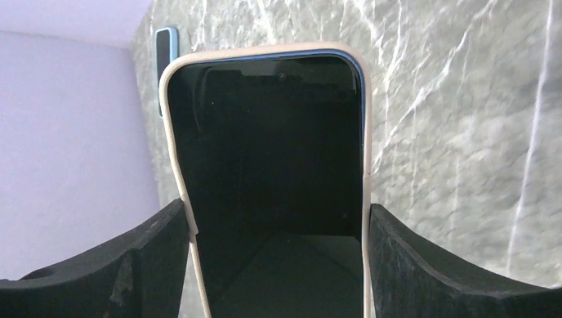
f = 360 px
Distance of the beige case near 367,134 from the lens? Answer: 5.0 in.
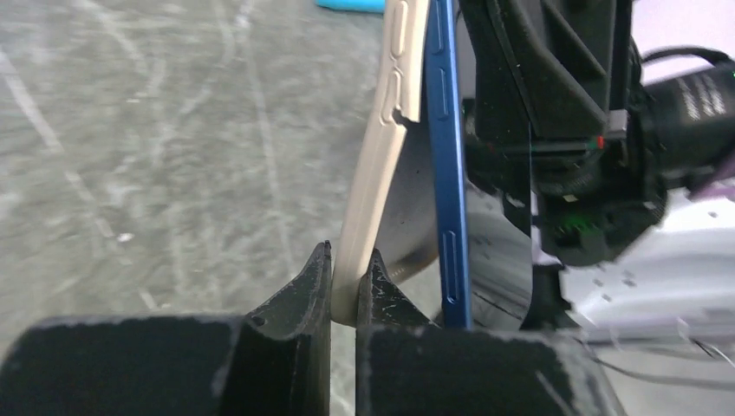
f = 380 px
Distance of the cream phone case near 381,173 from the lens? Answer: 4.3 in.
